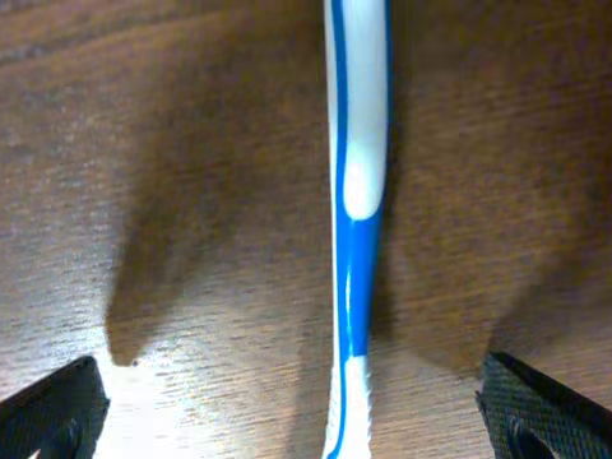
### Robot, how far are your fingertips from the toothbrush at (356, 18)? Reply in plain English.
The toothbrush at (356, 18) is located 0.074 meters from the end effector's fingertips.

